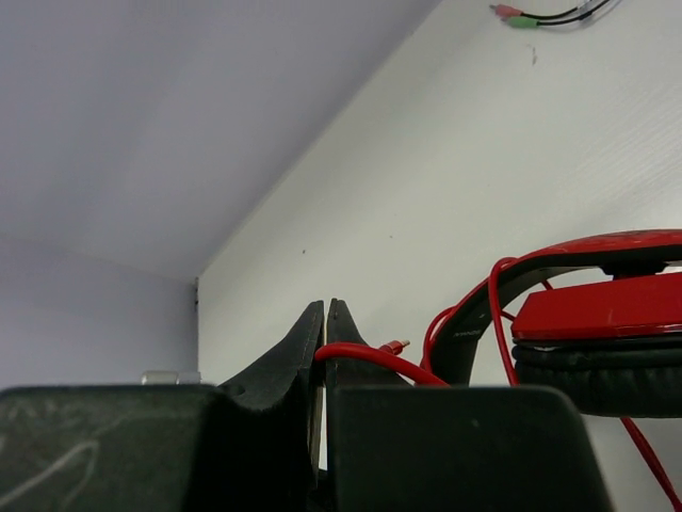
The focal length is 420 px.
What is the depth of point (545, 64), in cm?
36.9
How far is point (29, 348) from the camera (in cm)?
61.8
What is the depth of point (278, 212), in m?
0.657
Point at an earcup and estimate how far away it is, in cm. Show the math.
Pixel: (633, 381)
Opposite edges: (597, 342), (597, 414)
Size in pixels = 414 − 342 = 72 px
True size ≈ 2.2 cm
Distance = focal length × true size ÷ size in pixels = 420 × 2.2 ÷ 72 = 12.8 cm
